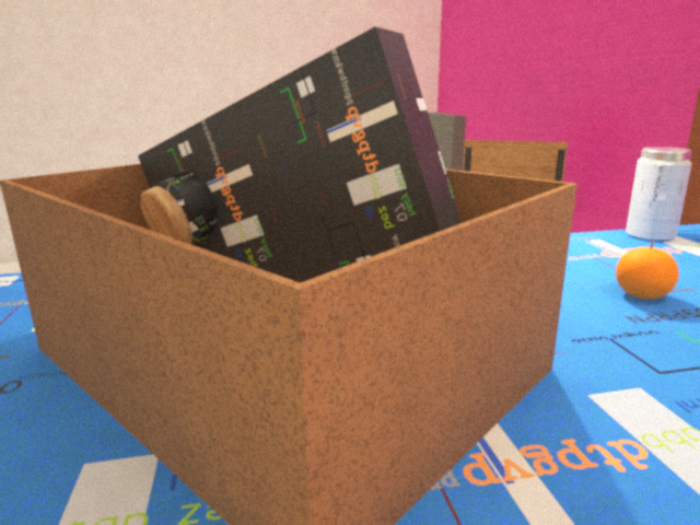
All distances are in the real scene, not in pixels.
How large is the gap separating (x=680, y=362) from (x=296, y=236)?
1.229 feet

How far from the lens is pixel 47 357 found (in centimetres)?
49.7

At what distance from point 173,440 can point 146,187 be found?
0.317 metres

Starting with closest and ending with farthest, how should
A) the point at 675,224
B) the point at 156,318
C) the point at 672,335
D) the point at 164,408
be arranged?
the point at 156,318
the point at 164,408
the point at 672,335
the point at 675,224

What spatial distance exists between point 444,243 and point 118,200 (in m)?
0.396

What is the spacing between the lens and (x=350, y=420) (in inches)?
9.69

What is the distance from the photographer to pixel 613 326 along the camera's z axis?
54.5cm

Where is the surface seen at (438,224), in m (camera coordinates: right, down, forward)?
(0.069, -0.030, 0.399)

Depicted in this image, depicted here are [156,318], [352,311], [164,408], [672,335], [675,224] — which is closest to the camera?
[352,311]

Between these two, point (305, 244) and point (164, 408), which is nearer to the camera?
point (164, 408)

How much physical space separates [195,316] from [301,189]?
21.1 centimetres

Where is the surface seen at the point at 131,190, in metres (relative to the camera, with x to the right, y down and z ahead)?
(-0.233, -0.076, 0.544)

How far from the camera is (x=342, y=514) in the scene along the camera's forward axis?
25.9 centimetres

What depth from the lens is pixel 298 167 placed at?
17.61 inches

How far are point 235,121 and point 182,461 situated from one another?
29.1 centimetres

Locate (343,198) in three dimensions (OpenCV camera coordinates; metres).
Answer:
(-0.005, -0.054, 0.433)

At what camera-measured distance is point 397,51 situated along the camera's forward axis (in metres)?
0.404

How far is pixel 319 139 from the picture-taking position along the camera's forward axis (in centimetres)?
42.9

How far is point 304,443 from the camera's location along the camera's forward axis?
0.226 metres

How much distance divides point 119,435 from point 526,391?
324 mm

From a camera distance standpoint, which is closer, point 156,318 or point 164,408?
point 156,318

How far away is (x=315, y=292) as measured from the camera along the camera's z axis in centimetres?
20.8

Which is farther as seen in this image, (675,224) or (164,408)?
(675,224)
